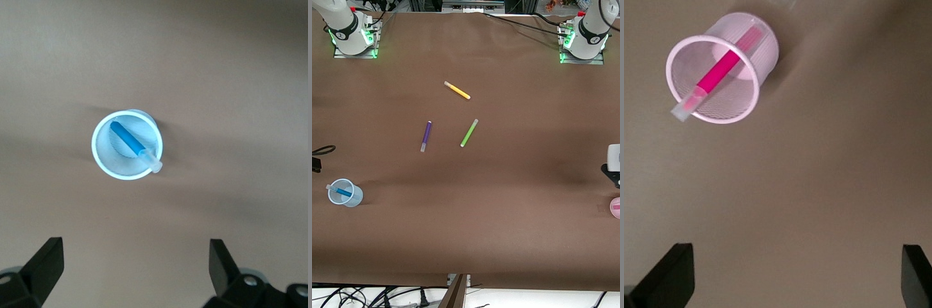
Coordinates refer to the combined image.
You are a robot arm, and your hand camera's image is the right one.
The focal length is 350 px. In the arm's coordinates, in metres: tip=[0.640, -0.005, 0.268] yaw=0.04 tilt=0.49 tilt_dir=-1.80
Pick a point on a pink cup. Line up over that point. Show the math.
Pink cup: pixel (765, 56)
Spot straight below the gripper: (844, 45)
Gap right in the picture ≈ -0.071 m
Gap up in the picture ≈ 0.014 m, ignoring height (the point only appears below the landing spot because of the viewpoint)
Picture right, in the arm's axes = (cos(yaw), sin(yaw)) = (cos(0.04), sin(0.04)) = (0.999, 0.040)
Picture up, in the arm's axes = (-sin(yaw), cos(yaw)) = (-0.040, 0.999)
Move = gap right * picture right + gap up * picture up = -0.071 * (0.999, 0.040) + 0.014 * (-0.040, 0.999) = (-0.071, 0.011) m
Goal = tip + move = (0.640, -0.005) + (-0.071, 0.011) = (0.569, 0.006) m
Distance to move = sqrt((-0.071)^2 + 0.011^2) = 0.072 m
Lined up before the move (within 0.02 m)? 0.072 >= 0.02, so no
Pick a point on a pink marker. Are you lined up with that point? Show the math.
Pink marker: pixel (718, 71)
Spot straight below the gripper: (844, 45)
Gap right in the picture ≈ -0.114 m
Gap up in the picture ≈ 0.002 m
Picture right, in the arm's axes = (cos(yaw), sin(yaw)) = (cos(0.04), sin(0.04)) = (0.999, 0.040)
Picture up, in the arm's axes = (-sin(yaw), cos(yaw)) = (-0.040, 0.999)
Move = gap right * picture right + gap up * picture up = -0.114 * (0.999, 0.040) + 0.002 * (-0.040, 0.999) = (-0.114, -0.003) m
Goal = tip + move = (0.640, -0.005) + (-0.114, -0.003) = (0.526, -0.008) m
Distance to move = sqrt((-0.114)^2 + (-0.003)^2) = 0.114 m
Lined up (within 0.02 m)? 0.114 >= 0.02, so no
